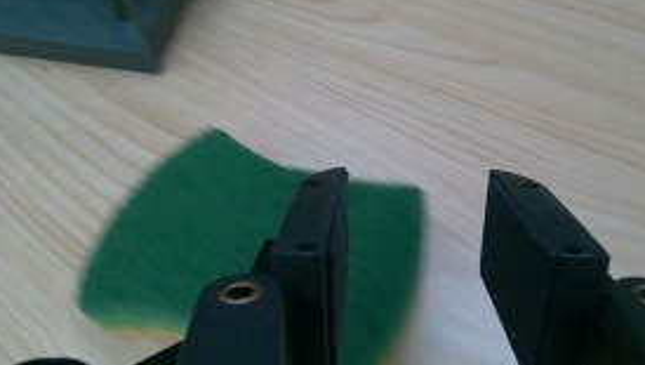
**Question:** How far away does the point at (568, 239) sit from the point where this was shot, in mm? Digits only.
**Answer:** 76

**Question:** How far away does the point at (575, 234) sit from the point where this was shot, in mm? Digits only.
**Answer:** 78

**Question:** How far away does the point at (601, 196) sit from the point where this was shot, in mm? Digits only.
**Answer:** 186

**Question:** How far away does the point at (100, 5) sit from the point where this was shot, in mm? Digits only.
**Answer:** 264

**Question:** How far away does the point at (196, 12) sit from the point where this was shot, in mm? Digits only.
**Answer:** 281

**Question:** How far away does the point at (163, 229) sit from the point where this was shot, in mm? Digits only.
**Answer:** 188

